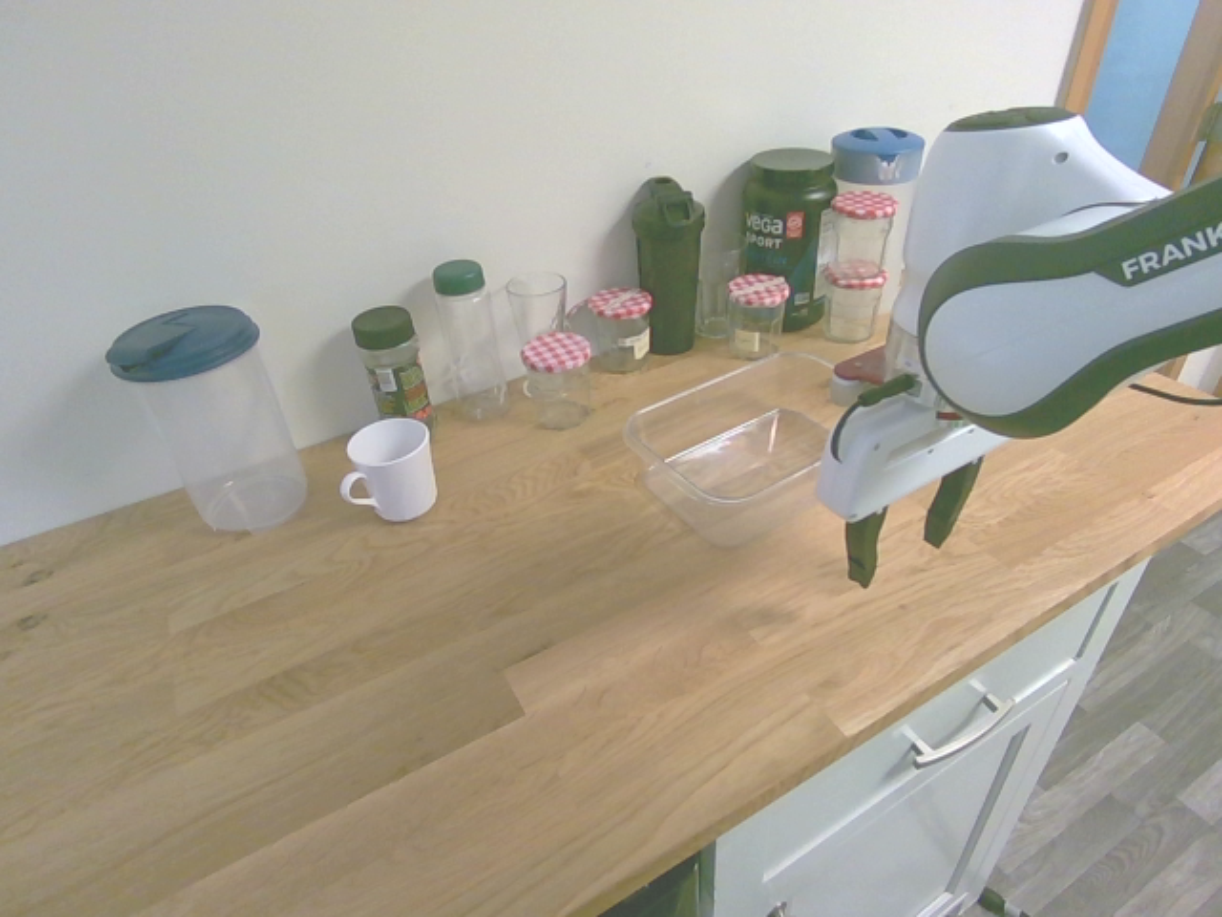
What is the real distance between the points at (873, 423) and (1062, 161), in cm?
17.8
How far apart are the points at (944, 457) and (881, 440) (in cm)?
8.6
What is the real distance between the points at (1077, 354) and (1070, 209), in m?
0.128
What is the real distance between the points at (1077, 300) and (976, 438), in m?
0.254
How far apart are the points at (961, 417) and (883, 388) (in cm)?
6.5
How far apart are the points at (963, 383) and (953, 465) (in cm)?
21.2
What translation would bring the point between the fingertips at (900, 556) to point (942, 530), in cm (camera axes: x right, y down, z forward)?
3.7, -2.2, 0.4
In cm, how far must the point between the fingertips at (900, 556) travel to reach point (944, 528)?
4.5
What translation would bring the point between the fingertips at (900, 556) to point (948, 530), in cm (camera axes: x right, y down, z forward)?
3.9, -2.3, -0.2
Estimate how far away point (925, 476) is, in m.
0.545
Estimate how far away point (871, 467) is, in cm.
50.2
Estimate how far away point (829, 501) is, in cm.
52.6
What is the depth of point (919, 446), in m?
0.526
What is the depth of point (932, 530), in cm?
64.1
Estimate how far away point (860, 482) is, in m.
0.504
